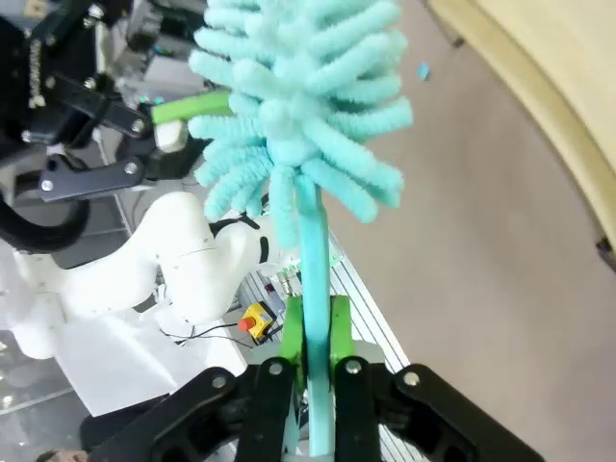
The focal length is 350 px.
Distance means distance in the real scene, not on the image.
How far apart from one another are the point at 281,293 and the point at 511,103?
74.0 centimetres

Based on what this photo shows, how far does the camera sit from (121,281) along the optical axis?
57.9 centimetres

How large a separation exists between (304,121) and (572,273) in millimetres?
535

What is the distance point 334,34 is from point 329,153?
3.6 cm

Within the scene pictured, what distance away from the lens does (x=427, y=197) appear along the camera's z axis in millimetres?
561

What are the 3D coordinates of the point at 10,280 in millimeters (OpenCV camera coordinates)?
(-503, 72, 428)

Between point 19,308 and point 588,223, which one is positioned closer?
point 588,223

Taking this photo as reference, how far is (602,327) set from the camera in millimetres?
397

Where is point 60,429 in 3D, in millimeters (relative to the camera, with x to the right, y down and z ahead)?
(-1837, 1422, 1811)

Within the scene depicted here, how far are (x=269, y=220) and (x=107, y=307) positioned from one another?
0.392 m

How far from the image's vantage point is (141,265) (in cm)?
59.2

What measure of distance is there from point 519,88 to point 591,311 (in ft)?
1.201

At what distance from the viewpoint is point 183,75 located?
79.58 inches

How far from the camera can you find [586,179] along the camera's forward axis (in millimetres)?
283

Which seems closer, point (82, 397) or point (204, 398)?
point (204, 398)

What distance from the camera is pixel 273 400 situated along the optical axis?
8.6 centimetres

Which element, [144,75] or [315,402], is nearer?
[315,402]

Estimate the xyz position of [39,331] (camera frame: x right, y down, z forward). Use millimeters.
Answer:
(-477, 167, 471)

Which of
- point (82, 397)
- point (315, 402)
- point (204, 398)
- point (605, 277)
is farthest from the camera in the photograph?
point (82, 397)

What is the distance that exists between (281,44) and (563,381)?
0.639m

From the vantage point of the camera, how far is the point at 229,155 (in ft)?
0.370

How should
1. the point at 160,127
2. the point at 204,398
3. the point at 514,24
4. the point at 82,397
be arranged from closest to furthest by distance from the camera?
the point at 204,398 < the point at 160,127 < the point at 514,24 < the point at 82,397

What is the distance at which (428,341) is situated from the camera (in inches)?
23.23
